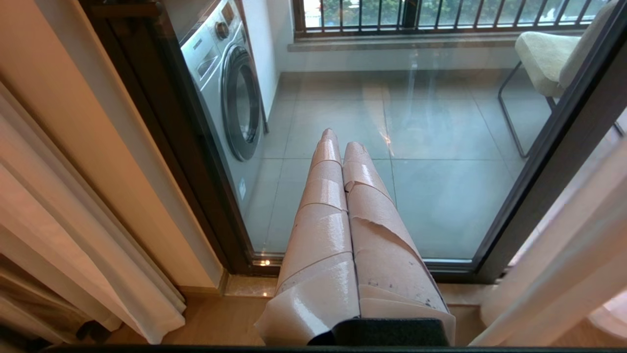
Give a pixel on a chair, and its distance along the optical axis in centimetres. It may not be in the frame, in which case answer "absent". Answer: 548,63, 60.8 cm
